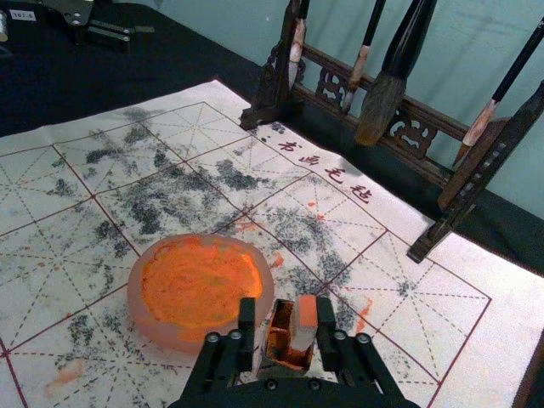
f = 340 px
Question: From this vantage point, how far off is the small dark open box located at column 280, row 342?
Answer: 0.196 m

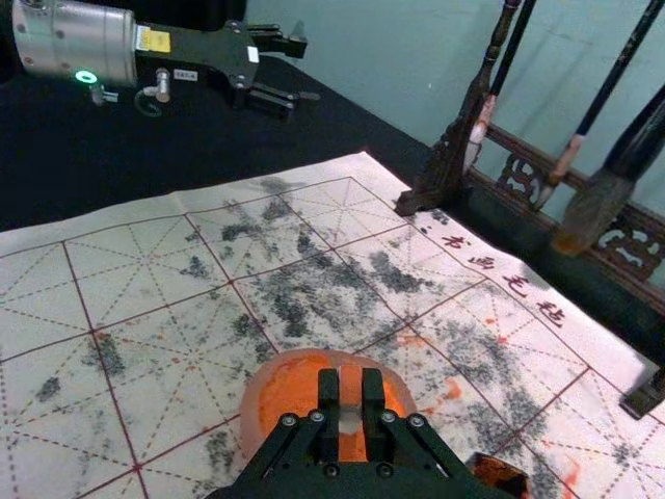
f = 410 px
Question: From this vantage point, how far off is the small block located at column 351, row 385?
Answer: 0.154 m

